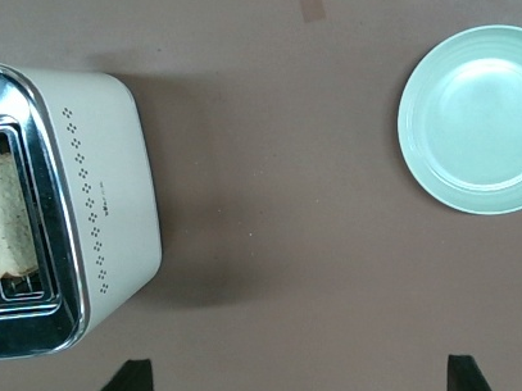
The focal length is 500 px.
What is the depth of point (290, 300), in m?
0.593
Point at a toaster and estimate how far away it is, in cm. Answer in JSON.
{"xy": [42, 208], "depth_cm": 40.0}
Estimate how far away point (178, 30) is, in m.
0.544
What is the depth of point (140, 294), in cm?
60.2
